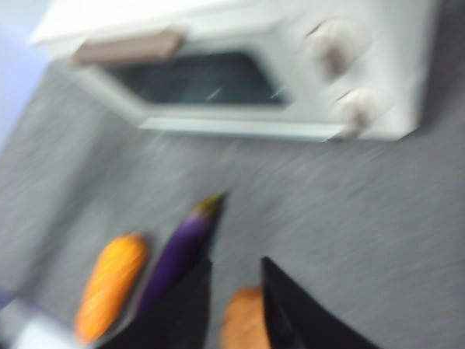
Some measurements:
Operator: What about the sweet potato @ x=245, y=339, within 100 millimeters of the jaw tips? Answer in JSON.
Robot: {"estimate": false}
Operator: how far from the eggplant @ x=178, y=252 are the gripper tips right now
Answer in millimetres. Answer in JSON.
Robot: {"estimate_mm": 265}
